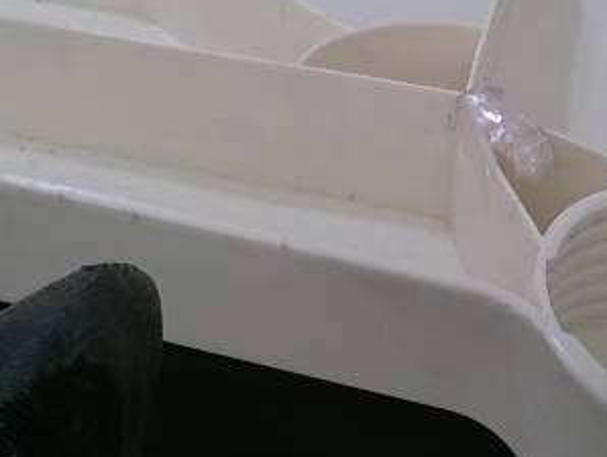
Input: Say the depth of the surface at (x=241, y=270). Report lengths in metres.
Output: 0.130 m
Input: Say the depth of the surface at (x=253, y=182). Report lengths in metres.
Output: 0.168 m
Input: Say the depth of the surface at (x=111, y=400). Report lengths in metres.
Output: 0.084 m
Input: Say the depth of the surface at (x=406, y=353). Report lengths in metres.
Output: 0.127 m
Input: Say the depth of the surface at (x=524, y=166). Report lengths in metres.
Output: 0.138 m
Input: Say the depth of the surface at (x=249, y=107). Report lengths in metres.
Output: 0.158 m
